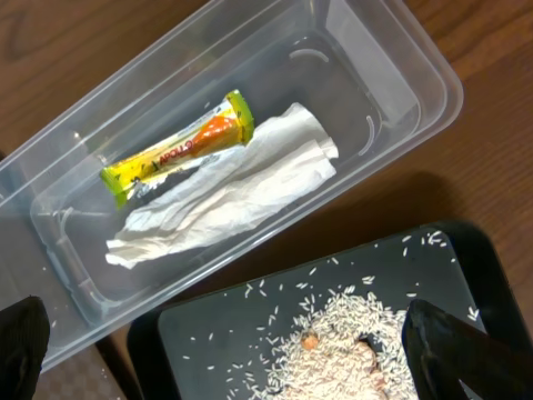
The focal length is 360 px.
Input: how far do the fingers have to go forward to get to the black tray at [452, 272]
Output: 15.0 centimetres
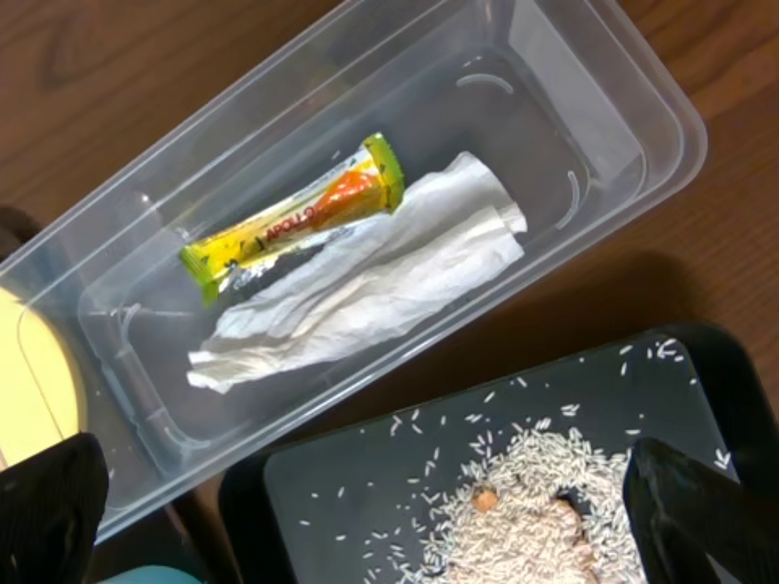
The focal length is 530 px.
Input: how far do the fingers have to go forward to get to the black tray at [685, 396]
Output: 15.3 centimetres
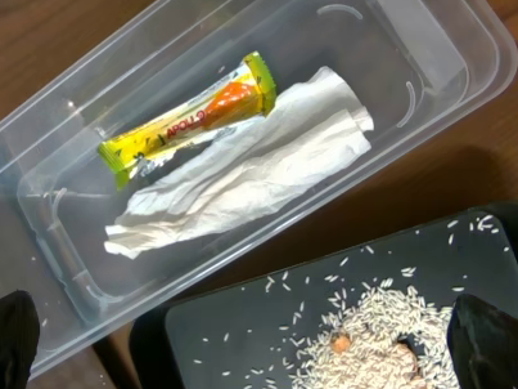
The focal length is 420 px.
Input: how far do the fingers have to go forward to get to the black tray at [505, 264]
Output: 15.0 centimetres
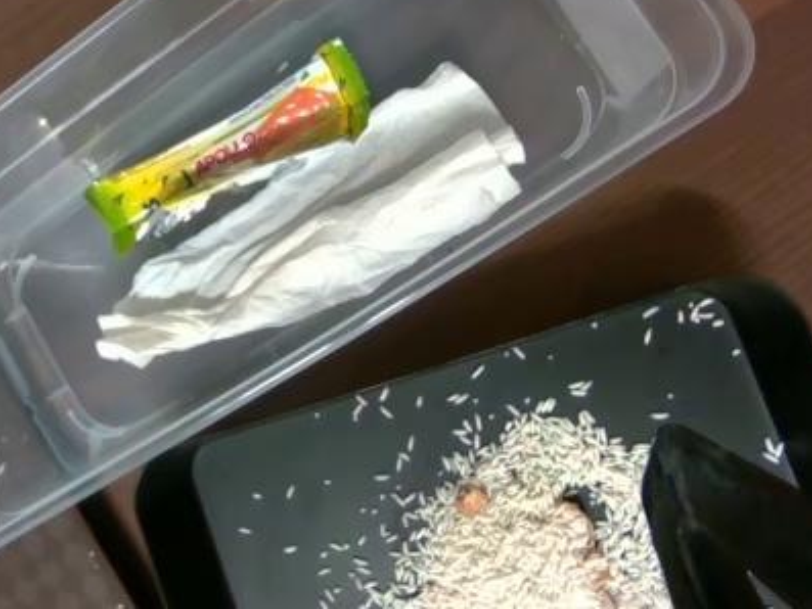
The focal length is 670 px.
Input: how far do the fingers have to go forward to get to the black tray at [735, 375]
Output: 15.0 centimetres
